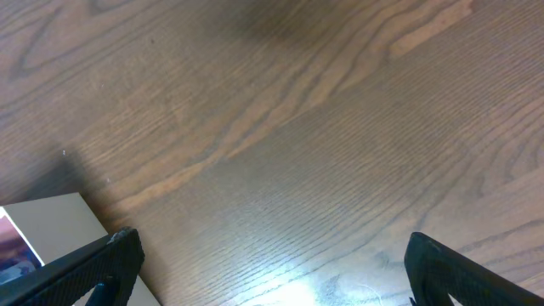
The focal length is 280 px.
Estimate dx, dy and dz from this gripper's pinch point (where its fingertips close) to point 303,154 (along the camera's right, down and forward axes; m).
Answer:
(0.040, -0.032, 0.228)

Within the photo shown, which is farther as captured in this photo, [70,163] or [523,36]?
[70,163]

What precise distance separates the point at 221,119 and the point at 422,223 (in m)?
0.260

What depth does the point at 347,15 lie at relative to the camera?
0.318 m

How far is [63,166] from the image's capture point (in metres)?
0.356

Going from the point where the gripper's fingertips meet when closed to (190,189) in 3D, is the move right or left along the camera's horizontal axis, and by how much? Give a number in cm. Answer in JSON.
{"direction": "left", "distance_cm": 9.6}

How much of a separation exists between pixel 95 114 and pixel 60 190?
111 millimetres

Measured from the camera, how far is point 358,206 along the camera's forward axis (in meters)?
0.316

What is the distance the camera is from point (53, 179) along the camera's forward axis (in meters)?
0.358

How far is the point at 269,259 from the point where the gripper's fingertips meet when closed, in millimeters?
250

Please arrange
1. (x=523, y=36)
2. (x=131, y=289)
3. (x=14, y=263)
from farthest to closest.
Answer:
1. (x=14, y=263)
2. (x=523, y=36)
3. (x=131, y=289)

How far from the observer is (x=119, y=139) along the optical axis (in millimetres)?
348

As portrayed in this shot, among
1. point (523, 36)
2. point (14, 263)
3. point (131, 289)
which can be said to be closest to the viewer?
point (131, 289)

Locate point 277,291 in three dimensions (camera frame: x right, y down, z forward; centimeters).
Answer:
(1.0, 16.6, 32.5)

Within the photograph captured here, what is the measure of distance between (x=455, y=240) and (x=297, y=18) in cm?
31.1

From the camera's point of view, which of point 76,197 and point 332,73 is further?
point 76,197

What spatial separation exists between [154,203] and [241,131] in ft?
0.467

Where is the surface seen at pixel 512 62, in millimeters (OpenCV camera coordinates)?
(266, -98, 299)

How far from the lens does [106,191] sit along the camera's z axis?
1.147ft

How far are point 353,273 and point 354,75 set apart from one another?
228 mm

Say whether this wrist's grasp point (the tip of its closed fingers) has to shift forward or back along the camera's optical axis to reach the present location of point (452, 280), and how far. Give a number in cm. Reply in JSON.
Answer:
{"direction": "back", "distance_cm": 2.4}

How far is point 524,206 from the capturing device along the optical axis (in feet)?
0.974

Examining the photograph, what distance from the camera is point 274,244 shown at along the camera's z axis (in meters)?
0.326

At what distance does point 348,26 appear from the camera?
318 mm

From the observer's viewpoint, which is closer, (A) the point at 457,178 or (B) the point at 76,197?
(A) the point at 457,178

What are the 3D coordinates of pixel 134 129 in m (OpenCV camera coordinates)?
(-0.170, -0.028, 0.346)

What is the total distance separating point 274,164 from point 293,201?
4.9cm
